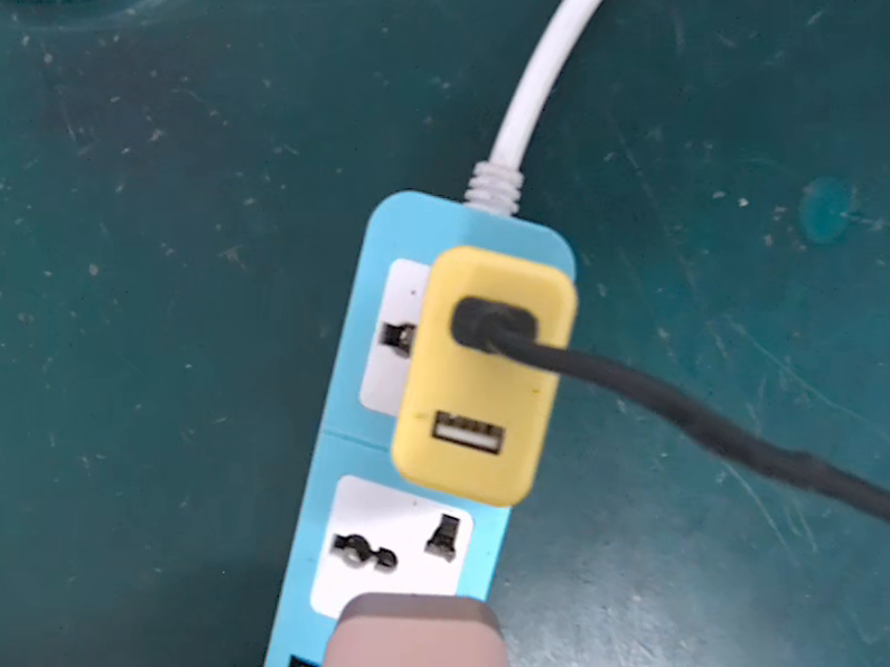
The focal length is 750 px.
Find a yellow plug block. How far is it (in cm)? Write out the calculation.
Pixel: (471, 423)
Opposite edges: (411, 358), (554, 393)
Apparent span = √((554 − 411)² + (393 − 358)²) = 147 px
Actual span ≈ 2.5 cm
Depth = focal length × actual span ÷ apparent span = 750 × 2.5 ÷ 147 = 12.8 cm
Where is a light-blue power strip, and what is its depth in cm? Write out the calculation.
Pixel: (390, 535)
Opposite edges: (303, 500), (499, 551)
Apparent span = √((499 − 303)² + (551 − 500)²) = 203 px
Actual span ≈ 4.1 cm
Depth = focal length × actual span ÷ apparent span = 750 × 4.1 ÷ 203 = 15.1 cm
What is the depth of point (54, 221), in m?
0.221
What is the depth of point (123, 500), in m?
0.228
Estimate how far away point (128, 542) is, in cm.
22.9
